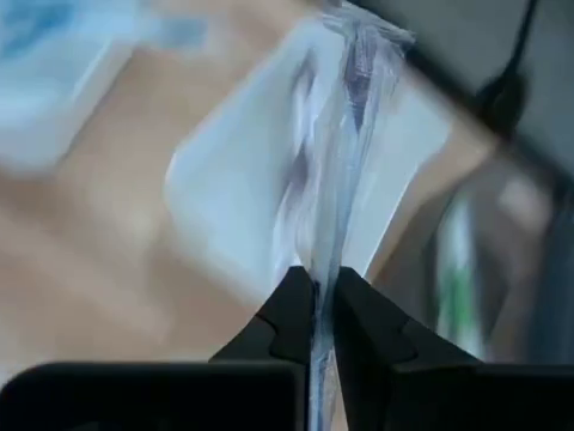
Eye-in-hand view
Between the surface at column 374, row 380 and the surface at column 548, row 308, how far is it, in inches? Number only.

15.4

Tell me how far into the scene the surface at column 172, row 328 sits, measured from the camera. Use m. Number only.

0.255

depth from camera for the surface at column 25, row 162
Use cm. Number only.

25.1

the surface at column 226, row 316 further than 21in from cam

No.

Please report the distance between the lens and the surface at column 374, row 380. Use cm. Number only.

6.5

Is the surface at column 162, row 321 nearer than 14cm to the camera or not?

No.

